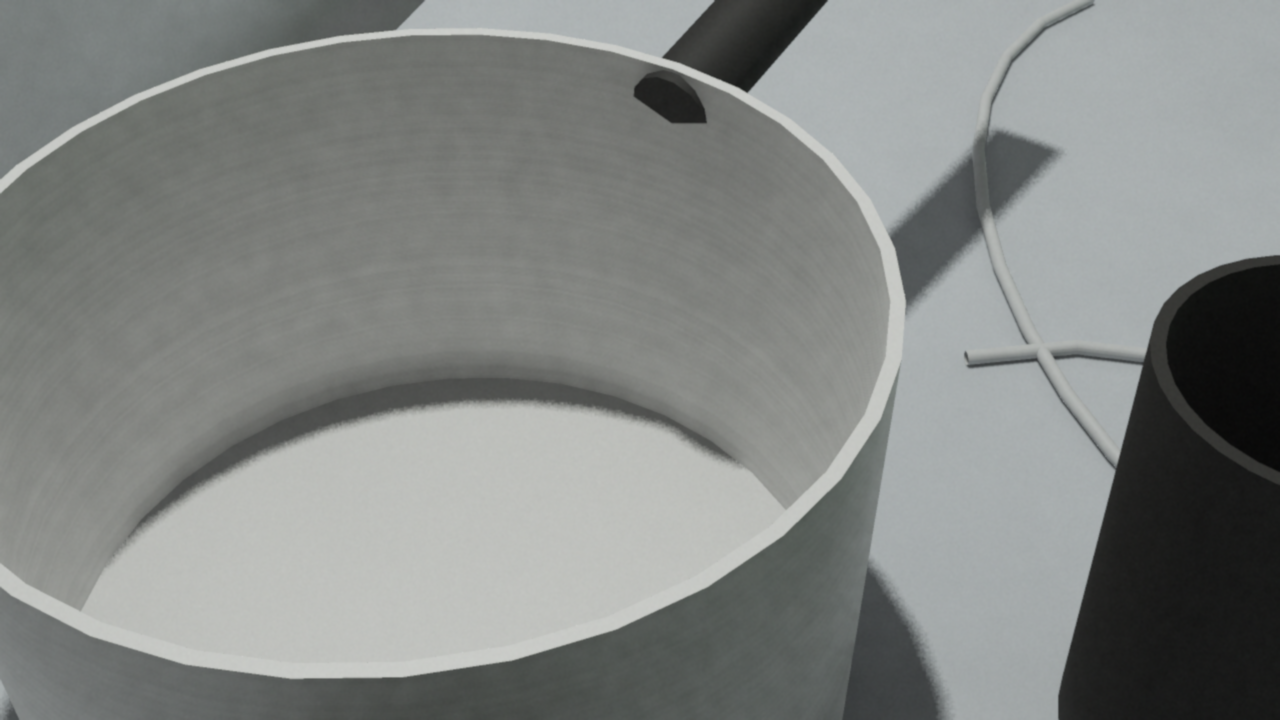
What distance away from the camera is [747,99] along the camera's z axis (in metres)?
0.383

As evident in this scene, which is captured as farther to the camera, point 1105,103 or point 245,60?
point 1105,103

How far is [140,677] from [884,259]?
165 millimetres

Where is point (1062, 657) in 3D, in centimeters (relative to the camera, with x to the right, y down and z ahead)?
(10.4, 7.3, 40.5)

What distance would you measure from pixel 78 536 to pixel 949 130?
1.066 ft

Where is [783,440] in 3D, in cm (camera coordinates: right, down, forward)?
(3.7, 2.1, 42.5)

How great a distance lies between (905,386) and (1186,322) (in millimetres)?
146

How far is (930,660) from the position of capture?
15.93 inches

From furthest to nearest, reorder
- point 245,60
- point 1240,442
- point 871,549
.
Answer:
point 871,549 > point 245,60 > point 1240,442

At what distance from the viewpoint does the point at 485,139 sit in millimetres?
426

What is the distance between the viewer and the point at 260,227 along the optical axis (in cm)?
42.5

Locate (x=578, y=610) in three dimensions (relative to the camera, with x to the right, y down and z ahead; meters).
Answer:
(-0.015, 0.063, 0.412)

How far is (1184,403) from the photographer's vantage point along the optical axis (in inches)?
12.14

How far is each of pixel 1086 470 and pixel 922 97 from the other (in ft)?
0.623

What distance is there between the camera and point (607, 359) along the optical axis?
0.463 meters

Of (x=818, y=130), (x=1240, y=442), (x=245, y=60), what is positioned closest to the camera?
(x=1240, y=442)

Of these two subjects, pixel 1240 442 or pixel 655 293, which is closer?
pixel 1240 442

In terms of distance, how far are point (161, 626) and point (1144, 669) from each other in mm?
233

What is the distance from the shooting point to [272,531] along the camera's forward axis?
0.433 metres

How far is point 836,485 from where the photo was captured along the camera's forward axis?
0.954 feet

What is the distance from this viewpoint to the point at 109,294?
0.400m

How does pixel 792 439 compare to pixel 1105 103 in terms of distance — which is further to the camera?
pixel 1105 103
